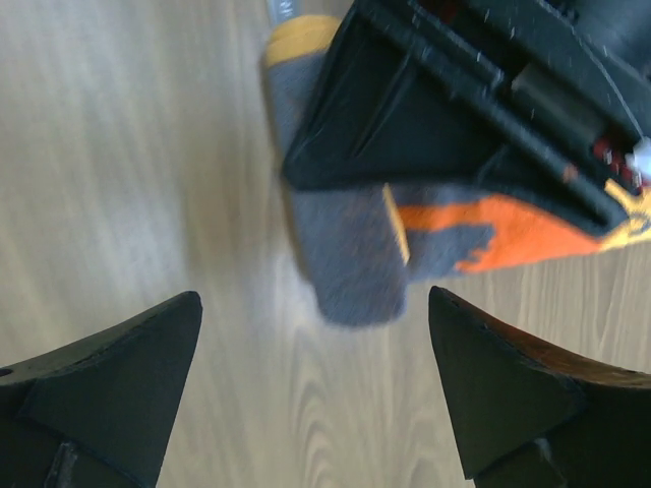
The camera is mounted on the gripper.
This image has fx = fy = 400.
Input: Quick one: the spot at pixel column 530, row 316 or the roll near column 351, row 268, which is farther out from the camera?
Output: spot at pixel column 530, row 316
Input: Tell me the distance from the viewpoint to the spot at pixel column 548, row 204. Report lengths in millimeters. Roughly is fine. Digits only.
Output: 116
Input: i need the depth for the spot at pixel column 151, row 134
Report lengths in millimeters. Roughly is fine. Digits only.
Output: 181
Input: Does the spot at pixel column 593, row 371 or the spot at pixel column 295, row 61 sit farther from the camera?
Output: spot at pixel column 295, row 61
Input: Find the depth of the spot at pixel column 523, row 69. Report lengths in millimeters. Roughly is fine. Digits only.
Output: 110
Input: Find the distance between the spot at pixel column 360, row 157 and the camera. Report lengths in millimeters. Roughly is fine. Digits only.
Output: 150
Input: Length of the straight line joining the spot at pixel column 548, row 204 and the roll near column 351, row 268? Report lengths in millimeters. Roughly is fine. Digits only.
Output: 82
Input: In three-dimensional space, how far apart are the spot at pixel column 530, row 316 and the spot at pixel column 593, row 371? Report lengths in millimeters. Roughly is fine. Digits only.
Output: 204
